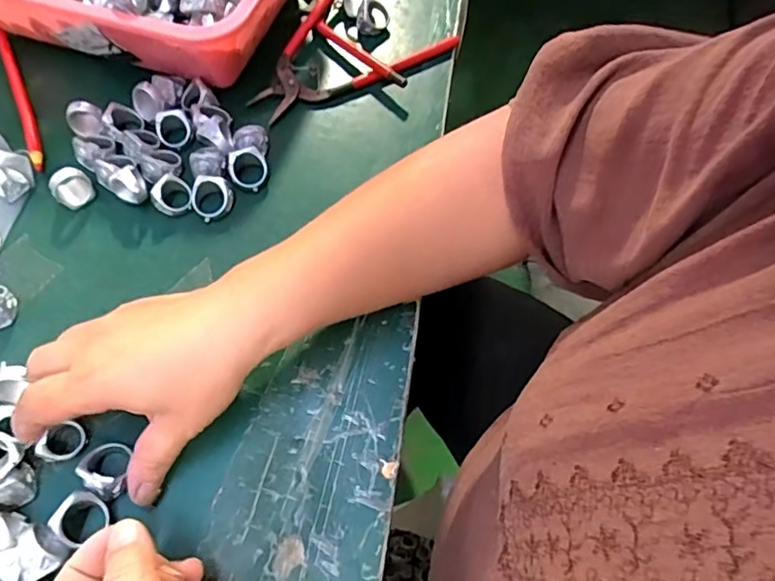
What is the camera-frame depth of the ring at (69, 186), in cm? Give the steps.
Edges: (57, 170), (86, 206)
True span across the view ≈ 3.2 cm
Span in pixels = sqrt((86 - 57)^2 + (206 - 170)^2) = 46 px
Focal length ≈ 550 px
Depth = focal length * true span / span in pixels = 550 * 3.2 / 46 = 38.3 cm
